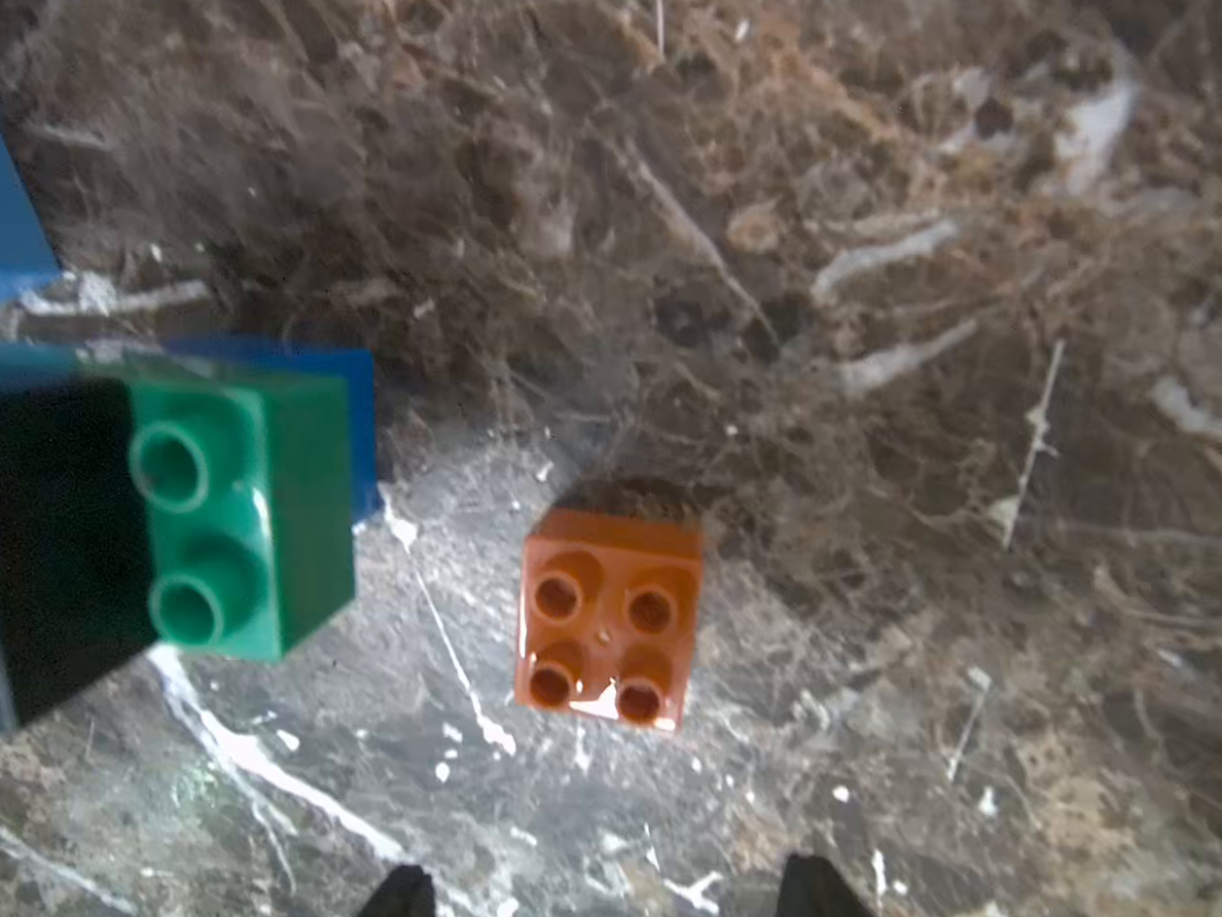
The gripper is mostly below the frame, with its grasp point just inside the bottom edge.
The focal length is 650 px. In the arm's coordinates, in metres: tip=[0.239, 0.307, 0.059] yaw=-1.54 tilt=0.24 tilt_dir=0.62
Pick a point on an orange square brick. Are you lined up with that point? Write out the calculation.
Orange square brick: pixel (603, 616)
Spot straight below the gripper: (647, 710)
Gap right in the image ≈ -0.006 m
Gap up in the image ≈ 0.028 m
Image right, in the arm's axes = (cos(yaw), sin(yaw)) = (cos(-1.54), sin(-1.54)) = (0.031, -1.000)
Image up, in the arm's axes = (-sin(yaw), cos(yaw)) = (1.000, 0.031)
Move = gap right * image right + gap up * image up = -0.006 * (0.031, -1.000) + 0.028 * (1.000, 0.031) = (0.028, 0.007) m
Target = tip + move = (0.239, 0.307) + (0.028, 0.007) = (0.267, 0.314) m
Distance to move = sqrt(0.028^2 + 0.007^2) = 0.029 m
Lined up (within 0.02 m)? 0.029 >= 0.02, so no
